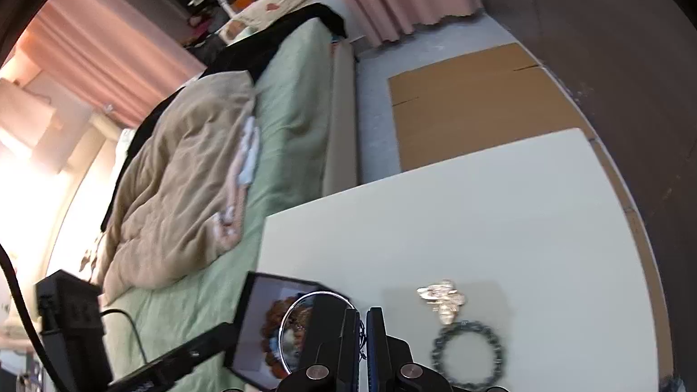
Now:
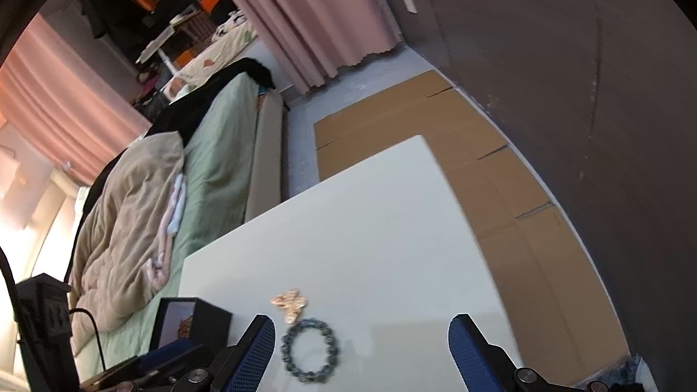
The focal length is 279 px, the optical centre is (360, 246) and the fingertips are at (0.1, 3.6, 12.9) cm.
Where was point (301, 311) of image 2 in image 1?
[459, 310]
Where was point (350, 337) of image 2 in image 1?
[517, 348]
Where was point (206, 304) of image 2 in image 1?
[324, 288]
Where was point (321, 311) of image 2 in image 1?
[484, 313]
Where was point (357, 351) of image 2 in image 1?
[527, 364]
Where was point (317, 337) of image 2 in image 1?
[479, 344]
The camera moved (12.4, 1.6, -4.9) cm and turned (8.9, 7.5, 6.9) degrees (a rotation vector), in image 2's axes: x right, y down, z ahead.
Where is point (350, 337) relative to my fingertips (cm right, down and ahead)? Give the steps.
Same point in image 1: (517, 348)
Lens distortion: too large to triangulate
Estimated depth ≈ 23.9 cm
Right of the camera ≈ -0.8 cm
Down from the camera ≈ 8.2 cm
From the fingertips = (right, down, depth) - fingertips = (-0.8, 8.2, 23.9) - (0.1, 3.6, 12.9) = (-0.9, 4.6, 11.0) cm
If I closed now, would that point be between the fingertips? no
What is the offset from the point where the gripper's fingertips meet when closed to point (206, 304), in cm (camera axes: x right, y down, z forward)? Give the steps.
Same point in image 1: (324, 288)
Lens distortion: too large to triangulate
Estimated depth ≈ 28.5 cm
Right of the camera ≈ -17.9 cm
Down from the camera ≈ 6.9 cm
From the fingertips = (right, down, depth) - fingertips = (-17.9, 6.9, 28.5) - (0.1, 3.6, 12.9) = (-18.0, 3.3, 15.6) cm
If I closed now, would that point be between the fingertips? no
